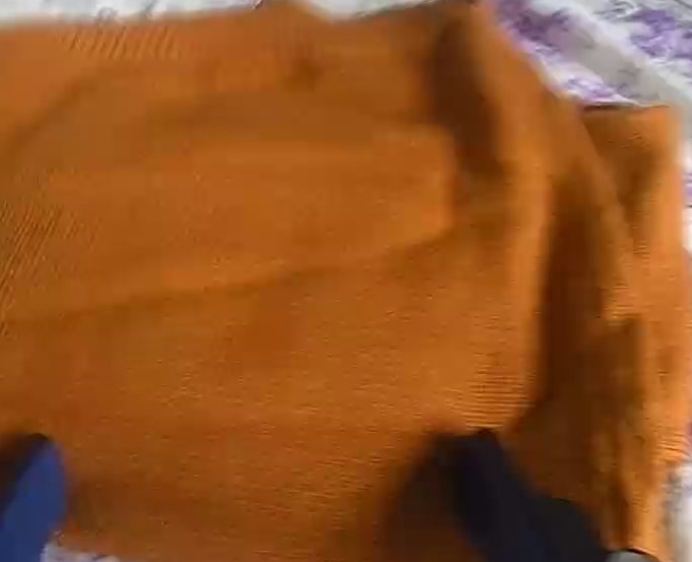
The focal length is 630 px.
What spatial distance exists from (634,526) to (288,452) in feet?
0.21

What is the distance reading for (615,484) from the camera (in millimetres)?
103

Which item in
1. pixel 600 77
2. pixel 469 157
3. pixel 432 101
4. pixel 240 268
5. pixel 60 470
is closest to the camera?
pixel 60 470

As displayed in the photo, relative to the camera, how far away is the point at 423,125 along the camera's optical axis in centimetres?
17.6

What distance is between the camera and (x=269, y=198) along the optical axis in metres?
0.16

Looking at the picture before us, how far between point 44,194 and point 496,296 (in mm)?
111

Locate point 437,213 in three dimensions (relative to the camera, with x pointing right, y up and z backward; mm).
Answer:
(22, 16, -151)

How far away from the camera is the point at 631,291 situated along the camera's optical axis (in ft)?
0.42

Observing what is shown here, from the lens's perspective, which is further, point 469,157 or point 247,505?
point 469,157

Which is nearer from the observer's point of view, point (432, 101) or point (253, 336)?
point (253, 336)

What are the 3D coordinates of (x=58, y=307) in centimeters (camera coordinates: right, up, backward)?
(-5.8, -0.5, -11.7)

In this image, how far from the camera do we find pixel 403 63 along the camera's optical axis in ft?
0.65

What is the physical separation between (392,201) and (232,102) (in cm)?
6.7

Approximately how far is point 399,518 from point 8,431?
0.07 meters

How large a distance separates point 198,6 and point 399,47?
0.384ft

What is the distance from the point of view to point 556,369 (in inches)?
4.76

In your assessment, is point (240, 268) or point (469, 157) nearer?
point (240, 268)

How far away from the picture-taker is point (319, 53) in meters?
0.20

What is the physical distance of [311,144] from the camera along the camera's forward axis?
0.17 metres

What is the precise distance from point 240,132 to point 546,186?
8.6 cm

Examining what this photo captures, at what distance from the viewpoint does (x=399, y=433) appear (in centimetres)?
10.8

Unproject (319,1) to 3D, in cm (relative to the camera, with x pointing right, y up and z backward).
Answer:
(-0.9, 12.6, -26.3)

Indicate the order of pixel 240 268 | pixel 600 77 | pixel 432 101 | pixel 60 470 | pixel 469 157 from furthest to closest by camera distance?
pixel 600 77 → pixel 432 101 → pixel 469 157 → pixel 240 268 → pixel 60 470
